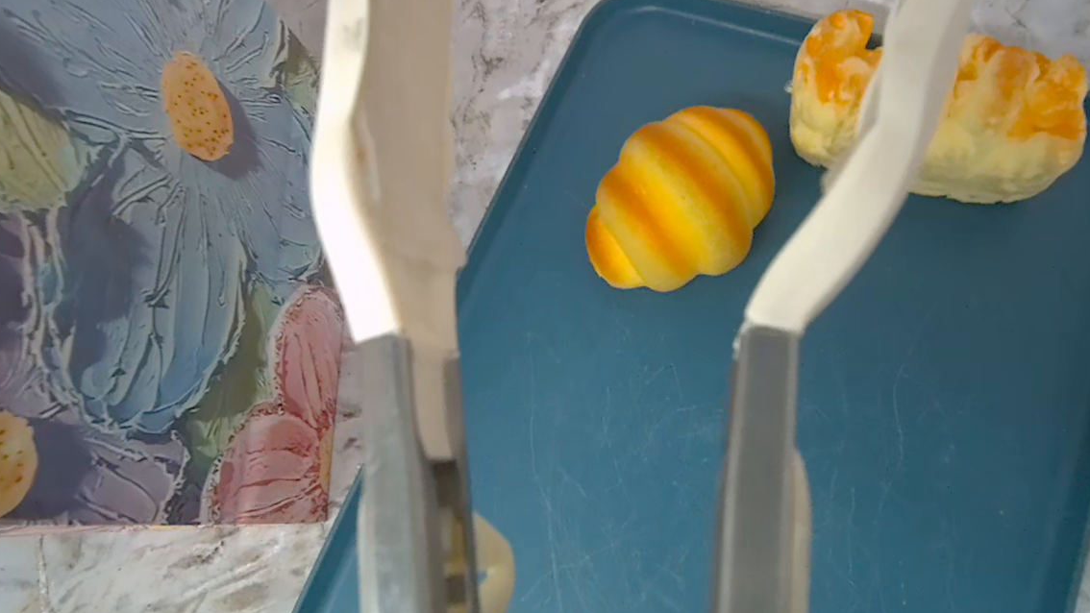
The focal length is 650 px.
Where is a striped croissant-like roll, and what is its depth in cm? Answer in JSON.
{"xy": [687, 187], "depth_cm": 26.1}
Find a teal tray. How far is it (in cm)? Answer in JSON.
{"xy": [969, 355], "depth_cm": 26.4}
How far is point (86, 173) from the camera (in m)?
0.190
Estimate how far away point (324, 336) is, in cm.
31.2
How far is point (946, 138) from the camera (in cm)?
25.5
